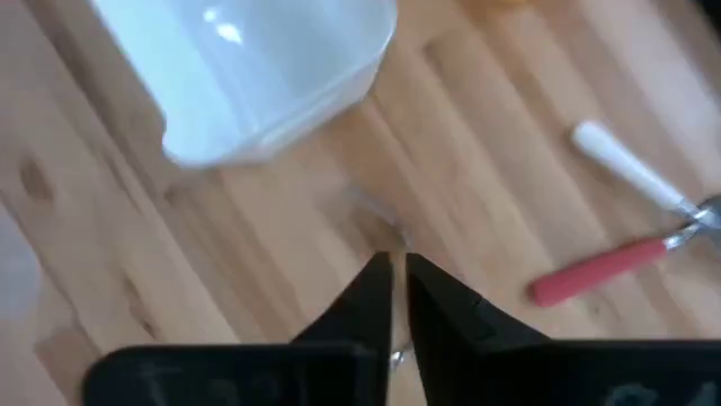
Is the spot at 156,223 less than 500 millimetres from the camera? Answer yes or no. Yes
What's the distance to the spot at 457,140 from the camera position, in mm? Estimated at 260 millimetres.
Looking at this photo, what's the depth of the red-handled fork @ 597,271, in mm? About 257 millimetres.
